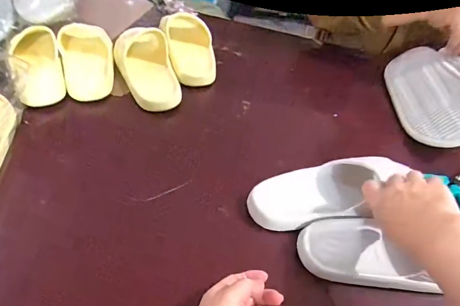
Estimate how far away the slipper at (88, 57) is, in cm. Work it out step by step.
Edges: (85, 24), (85, 102)
Actual span across the view ≈ 15.5 cm
Span in the image = 102 - 24 = 78 px
Focal length ≈ 360 px
Depth = focal length × actual span / span in the image = 360 × 15.5 / 78 = 71.5 cm
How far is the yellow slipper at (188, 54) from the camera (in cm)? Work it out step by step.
Edges: (179, 12), (203, 86)
Actual span across the view ≈ 16.3 cm
Span in the image = √((203 - 179)² + (86 - 12)²) = 78 px
Depth = focal length × actual span / span in the image = 360 × 16.3 / 78 = 75.2 cm
